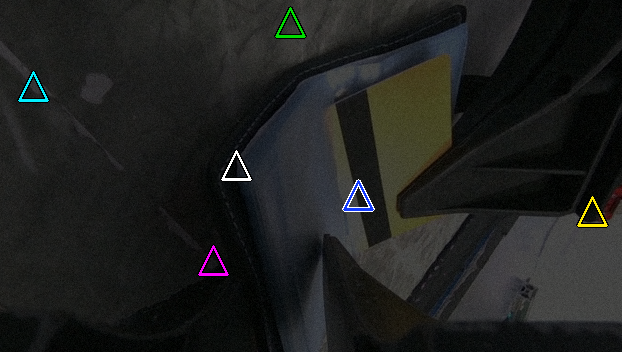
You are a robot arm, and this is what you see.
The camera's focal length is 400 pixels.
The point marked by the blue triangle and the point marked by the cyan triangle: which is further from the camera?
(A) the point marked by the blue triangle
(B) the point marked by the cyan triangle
A
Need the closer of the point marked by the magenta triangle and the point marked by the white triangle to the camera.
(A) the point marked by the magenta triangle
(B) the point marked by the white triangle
B
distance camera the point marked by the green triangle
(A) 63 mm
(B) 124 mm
B
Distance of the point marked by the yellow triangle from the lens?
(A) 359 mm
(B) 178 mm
B
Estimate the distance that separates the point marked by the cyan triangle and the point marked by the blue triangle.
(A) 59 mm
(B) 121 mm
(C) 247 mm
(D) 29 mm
B
